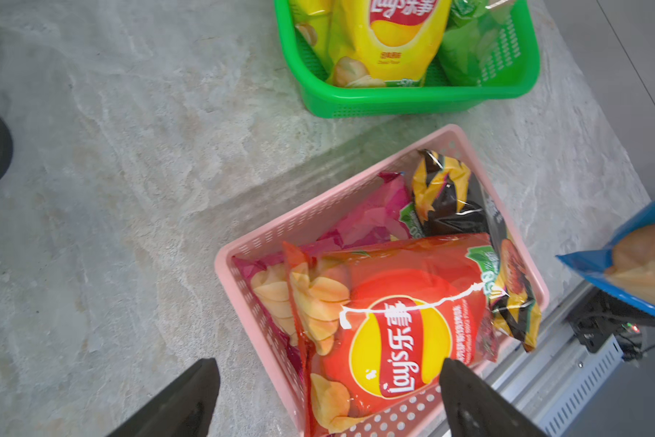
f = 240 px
Prompt: Seen in the photo, is the magenta bag seen at x=365, y=219 positioned left or right of the pink basket seen at x=255, y=241? Return JSON.
Response: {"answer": "right"}

Prompt: To reach the black bag seen at x=451, y=196, which way would the pink basket seen at x=255, y=241 need to slide across the image, right or left? Return JSON.
Response: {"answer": "right"}

